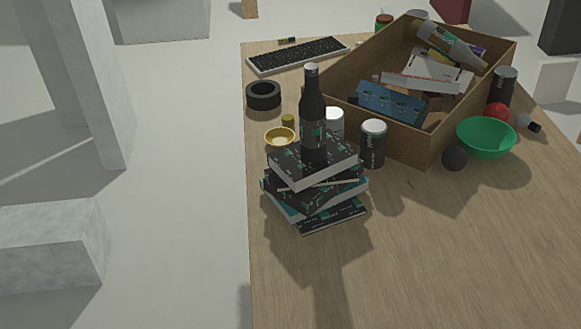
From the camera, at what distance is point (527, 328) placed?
36.57 inches

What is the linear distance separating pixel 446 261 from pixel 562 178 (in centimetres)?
42.6

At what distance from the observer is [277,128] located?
1420 mm

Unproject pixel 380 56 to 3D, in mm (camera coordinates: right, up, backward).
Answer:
(314, 377, -1713)

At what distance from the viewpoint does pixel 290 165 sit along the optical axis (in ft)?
3.703

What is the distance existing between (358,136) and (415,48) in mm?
491

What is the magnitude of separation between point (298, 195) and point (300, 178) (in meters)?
0.048

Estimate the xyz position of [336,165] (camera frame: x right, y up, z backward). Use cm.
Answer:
(10.6, -0.2, -113.5)

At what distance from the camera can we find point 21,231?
1.837 metres

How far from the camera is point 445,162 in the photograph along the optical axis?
1246 mm

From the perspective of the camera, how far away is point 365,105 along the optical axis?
4.649ft

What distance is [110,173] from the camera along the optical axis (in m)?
2.462

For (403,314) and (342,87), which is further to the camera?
(342,87)

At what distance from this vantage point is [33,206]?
1.935 meters

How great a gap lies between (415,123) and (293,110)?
377 mm

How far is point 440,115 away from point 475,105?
0.101 metres

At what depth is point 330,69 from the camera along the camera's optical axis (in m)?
1.481

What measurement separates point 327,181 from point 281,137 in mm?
320

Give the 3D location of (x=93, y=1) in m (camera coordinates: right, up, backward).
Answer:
(-0.865, 0.720, -2.204)
